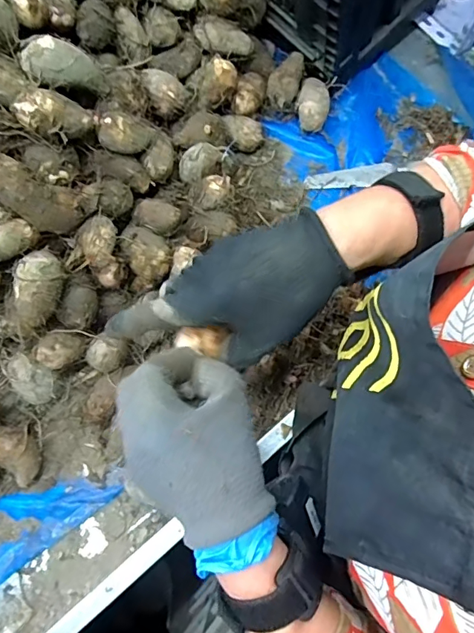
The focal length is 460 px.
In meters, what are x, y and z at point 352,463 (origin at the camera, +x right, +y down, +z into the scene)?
(0.064, 0.082, 0.254)

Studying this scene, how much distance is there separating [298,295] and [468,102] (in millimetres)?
441

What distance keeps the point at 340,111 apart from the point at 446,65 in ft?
0.520

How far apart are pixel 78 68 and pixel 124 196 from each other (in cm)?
12.3

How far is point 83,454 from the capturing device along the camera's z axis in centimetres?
48.7

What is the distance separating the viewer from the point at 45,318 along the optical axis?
0.424 metres

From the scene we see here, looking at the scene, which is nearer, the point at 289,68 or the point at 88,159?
the point at 88,159

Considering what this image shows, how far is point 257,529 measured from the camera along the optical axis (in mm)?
263

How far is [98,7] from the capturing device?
49.6 cm

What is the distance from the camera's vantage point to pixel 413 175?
0.307m

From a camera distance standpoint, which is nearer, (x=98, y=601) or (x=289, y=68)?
(x=98, y=601)

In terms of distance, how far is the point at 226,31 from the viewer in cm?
54.2

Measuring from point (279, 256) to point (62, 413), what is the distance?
327mm

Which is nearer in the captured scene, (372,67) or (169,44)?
(169,44)

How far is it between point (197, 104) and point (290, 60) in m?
0.131

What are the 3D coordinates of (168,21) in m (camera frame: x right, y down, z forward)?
(-0.079, -0.343, 0.533)

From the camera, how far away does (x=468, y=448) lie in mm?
203

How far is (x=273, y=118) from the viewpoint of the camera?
0.583 metres

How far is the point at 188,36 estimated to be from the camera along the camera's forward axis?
0.563 metres

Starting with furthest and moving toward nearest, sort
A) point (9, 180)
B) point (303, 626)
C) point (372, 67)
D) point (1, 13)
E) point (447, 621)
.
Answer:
point (372, 67)
point (1, 13)
point (9, 180)
point (303, 626)
point (447, 621)

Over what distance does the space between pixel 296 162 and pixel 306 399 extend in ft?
1.036

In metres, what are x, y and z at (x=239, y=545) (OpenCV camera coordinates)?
(0.001, 0.130, 0.259)

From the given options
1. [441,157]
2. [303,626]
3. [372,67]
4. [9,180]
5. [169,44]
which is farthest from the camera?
[372,67]
